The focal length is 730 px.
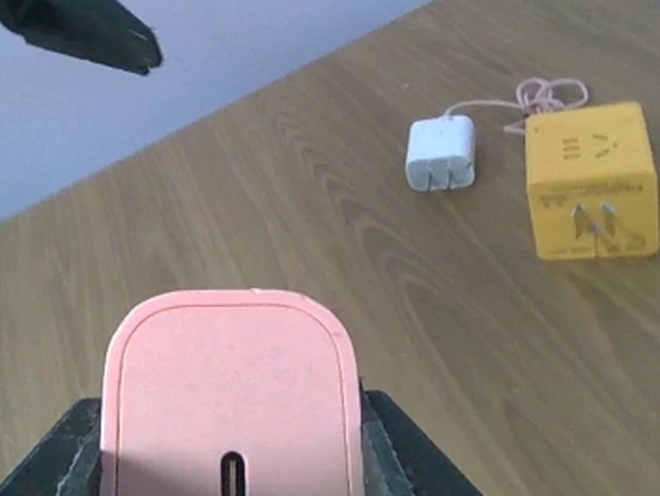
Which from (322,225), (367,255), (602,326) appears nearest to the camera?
(602,326)

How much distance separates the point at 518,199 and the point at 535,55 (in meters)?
0.160

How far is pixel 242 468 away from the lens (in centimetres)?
7.9

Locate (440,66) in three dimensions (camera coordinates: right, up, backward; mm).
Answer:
(88, 147, -599)

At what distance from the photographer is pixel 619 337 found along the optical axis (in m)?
0.384

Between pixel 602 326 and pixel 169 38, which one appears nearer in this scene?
pixel 602 326

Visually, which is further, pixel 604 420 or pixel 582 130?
pixel 582 130

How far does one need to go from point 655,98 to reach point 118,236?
1.283ft

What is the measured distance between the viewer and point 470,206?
476 mm

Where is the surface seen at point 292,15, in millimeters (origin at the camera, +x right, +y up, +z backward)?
(-35, 221, -686)

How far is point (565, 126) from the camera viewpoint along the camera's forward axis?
1.353 ft

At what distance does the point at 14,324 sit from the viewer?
20.56 inches

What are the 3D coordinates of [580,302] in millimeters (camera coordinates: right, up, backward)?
(129, -27, -405)

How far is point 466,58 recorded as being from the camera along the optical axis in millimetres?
595

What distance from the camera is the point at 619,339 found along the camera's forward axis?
15.09 inches

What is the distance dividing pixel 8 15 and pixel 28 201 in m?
0.518

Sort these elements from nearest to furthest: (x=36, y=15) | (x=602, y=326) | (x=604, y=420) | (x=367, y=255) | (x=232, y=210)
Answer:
(x=36, y=15) → (x=604, y=420) → (x=602, y=326) → (x=367, y=255) → (x=232, y=210)

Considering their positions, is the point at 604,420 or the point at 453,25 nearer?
the point at 604,420

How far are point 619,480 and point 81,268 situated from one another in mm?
385

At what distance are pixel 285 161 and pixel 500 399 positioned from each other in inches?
10.39

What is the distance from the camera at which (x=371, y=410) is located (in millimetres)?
87

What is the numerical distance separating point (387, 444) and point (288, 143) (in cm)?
51.6

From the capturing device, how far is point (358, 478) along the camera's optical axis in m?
0.080
